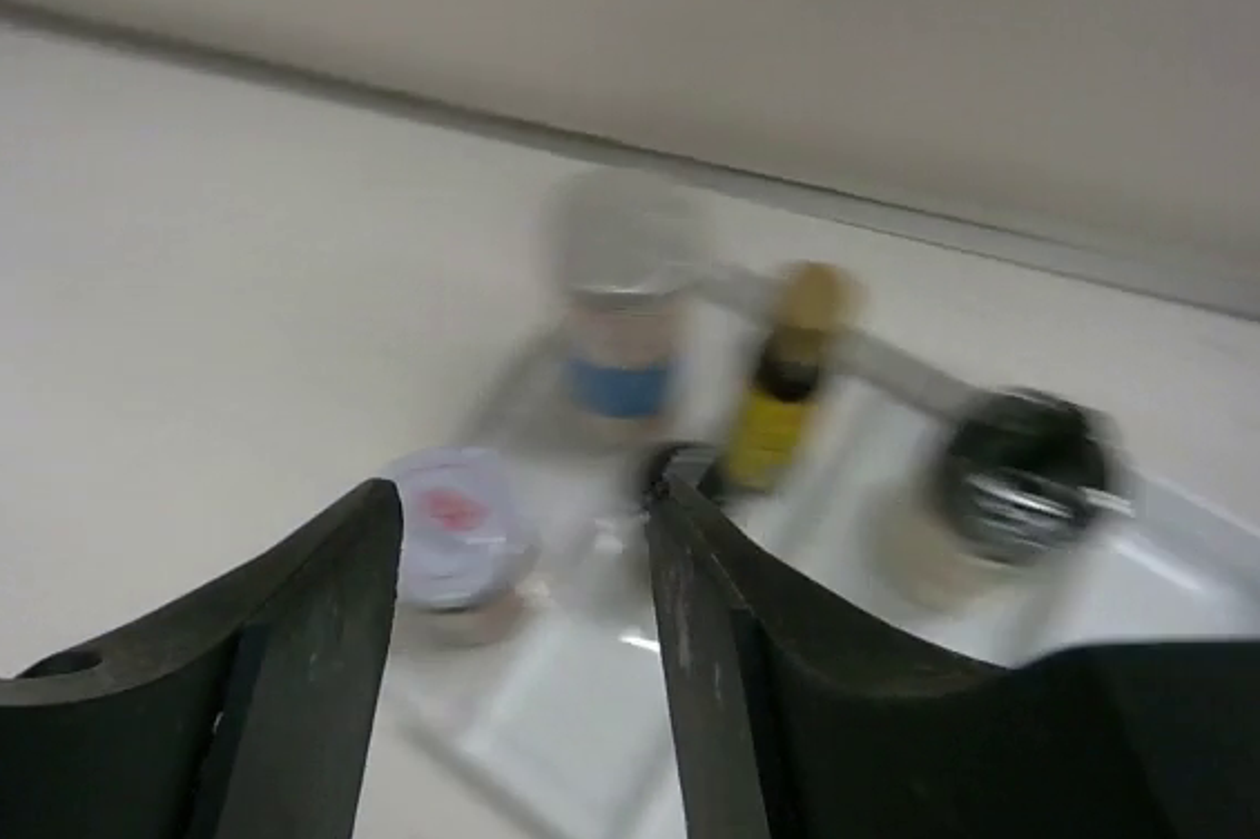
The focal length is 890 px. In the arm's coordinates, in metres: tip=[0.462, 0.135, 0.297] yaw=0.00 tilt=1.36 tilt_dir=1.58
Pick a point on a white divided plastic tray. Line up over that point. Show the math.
White divided plastic tray: at (554, 719)
Where the gripper would land: (576, 713)
Gap right in the picture ≈ -0.010 m
Gap up in the picture ≈ -0.003 m
Picture right, in the arm's axes = (cos(yaw), sin(yaw)) = (cos(0.00), sin(0.00)) = (1.000, 0.000)
Picture up, in the arm's axes = (-sin(yaw), cos(yaw)) = (0.000, 1.000)
Move = gap right * picture right + gap up * picture up = -0.010 * (1.000, 0.000) + (-0.003) * (0.000, 1.000) = (-0.010, -0.003) m
Target = tip + move = (0.462, 0.135) + (-0.010, -0.003) = (0.452, 0.132) m
Distance to move = sqrt((-0.010)^2 + (-0.003)^2) = 0.010 m
Lined up before moving (within 0.02 m)? 0.010 < 0.02, so yes
